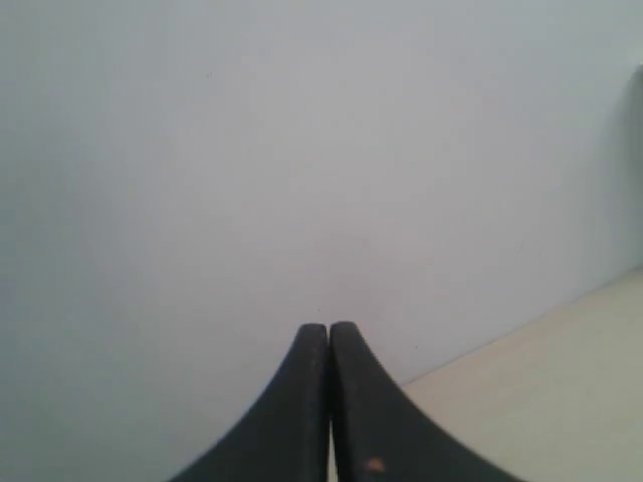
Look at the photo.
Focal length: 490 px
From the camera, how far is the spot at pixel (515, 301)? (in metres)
The spot at pixel (515, 301) lies at roughly 0.682 m from the camera.

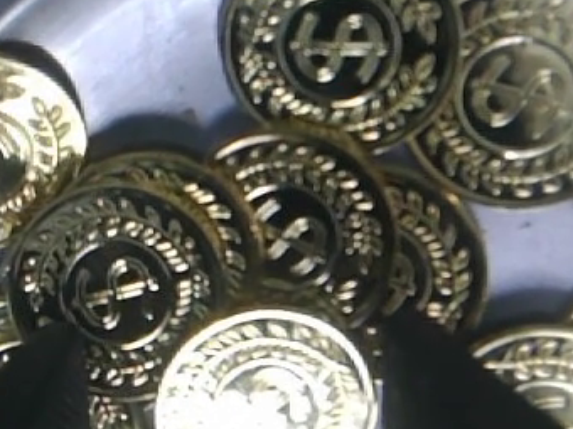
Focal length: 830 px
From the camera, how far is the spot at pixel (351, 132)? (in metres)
The spot at pixel (351, 132) lies at roughly 0.126 m from the camera.

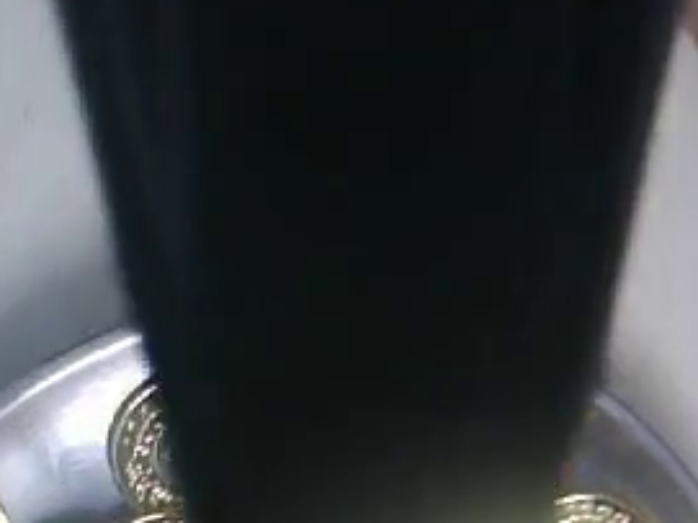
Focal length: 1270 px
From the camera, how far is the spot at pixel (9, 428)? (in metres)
The spot at pixel (9, 428) lies at roughly 0.266 m from the camera.

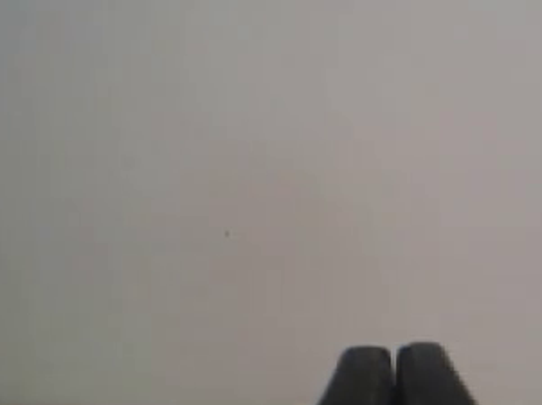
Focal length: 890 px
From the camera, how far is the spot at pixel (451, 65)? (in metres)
The spot at pixel (451, 65) lies at roughly 0.646 m from the camera.

